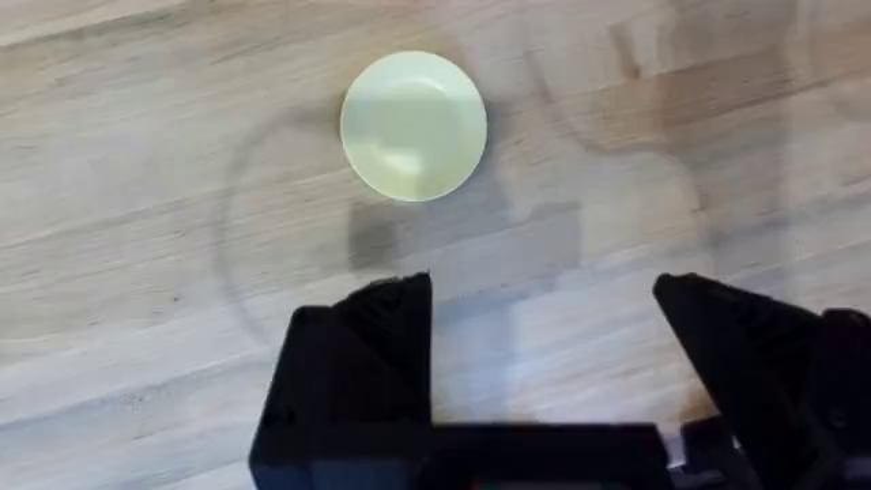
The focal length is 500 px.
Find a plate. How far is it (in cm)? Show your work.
Location: (413, 125)
Opposite edges: (413, 51), (413, 202)
Span in the image = 202 - 51 = 151 px
Actual span ~ 11.6 cm
Distance from the camera = focal length * actual span / span in the image = 500 * 11.6 / 151 = 38.4 cm
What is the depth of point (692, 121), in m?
0.417
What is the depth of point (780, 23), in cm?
40.9
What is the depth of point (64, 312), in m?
0.397
